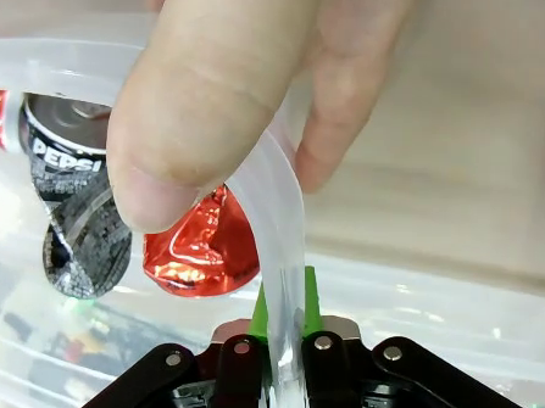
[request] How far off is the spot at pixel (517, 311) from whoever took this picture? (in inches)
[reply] 13.4 inches
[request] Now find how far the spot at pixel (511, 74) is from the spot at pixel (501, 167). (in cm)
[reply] 6.9 centimeters
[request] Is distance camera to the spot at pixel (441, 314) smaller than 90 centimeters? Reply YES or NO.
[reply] YES
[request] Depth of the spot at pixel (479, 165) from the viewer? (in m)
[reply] 0.286 meters
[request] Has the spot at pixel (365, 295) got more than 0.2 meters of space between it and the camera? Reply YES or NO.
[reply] YES
